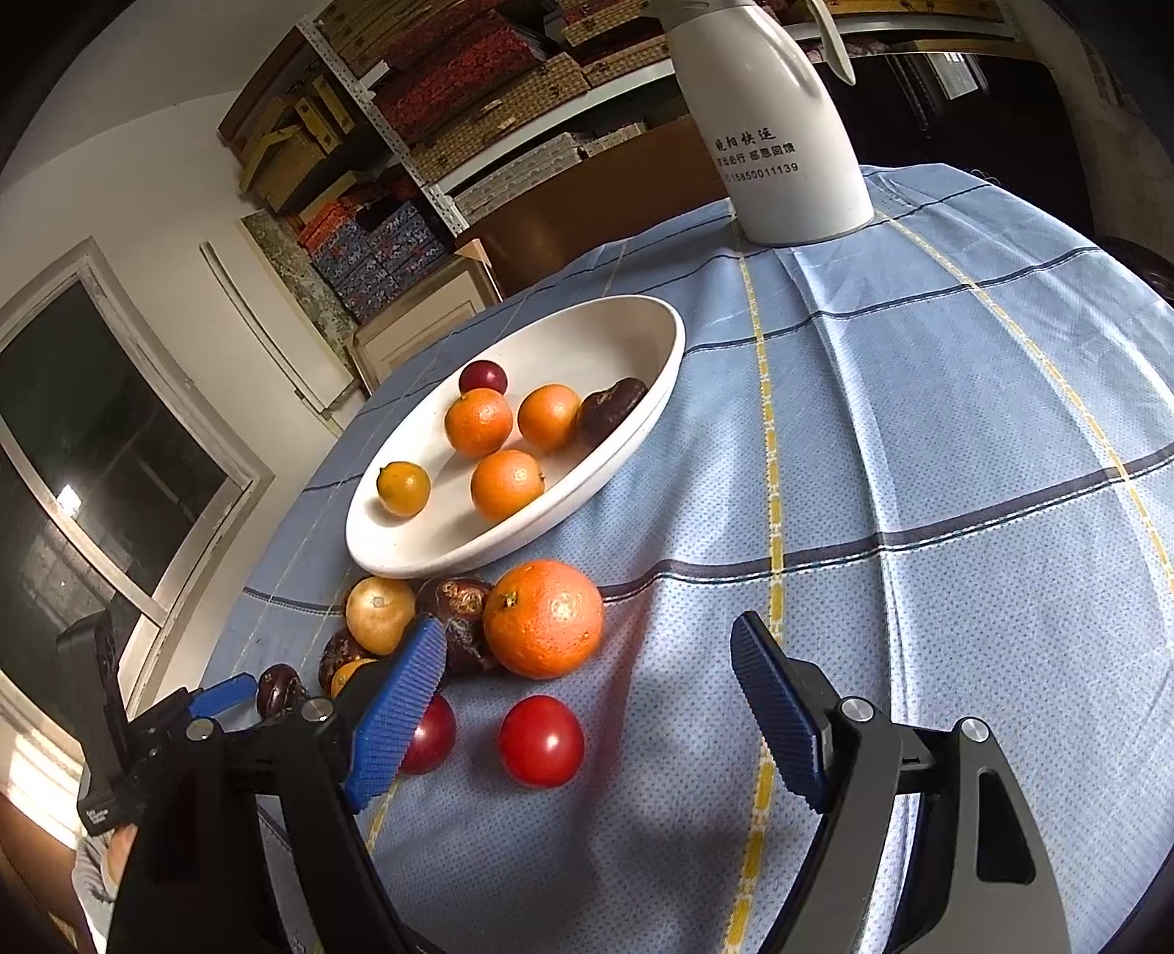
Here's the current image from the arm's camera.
Out of the red fruit at <540, 740> and the white thermos jug, closest to the camera is the red fruit.
Checking the white oval dish against the large orange at <544, 610>, the farther from the camera turns out to be the white oval dish.
